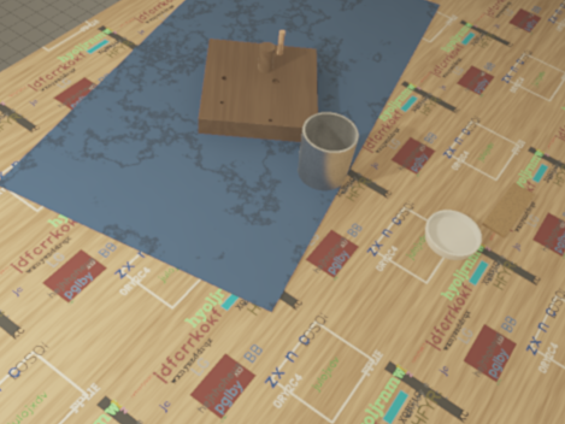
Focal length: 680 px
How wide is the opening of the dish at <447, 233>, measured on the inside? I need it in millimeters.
58

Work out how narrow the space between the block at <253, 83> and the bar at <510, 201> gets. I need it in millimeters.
217

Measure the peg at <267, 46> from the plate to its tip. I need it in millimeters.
35

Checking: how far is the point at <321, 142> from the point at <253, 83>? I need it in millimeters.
121

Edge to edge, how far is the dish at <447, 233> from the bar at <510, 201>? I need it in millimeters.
15

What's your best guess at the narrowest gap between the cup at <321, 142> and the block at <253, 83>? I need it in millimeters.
16

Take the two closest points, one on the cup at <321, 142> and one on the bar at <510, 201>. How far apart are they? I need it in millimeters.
164

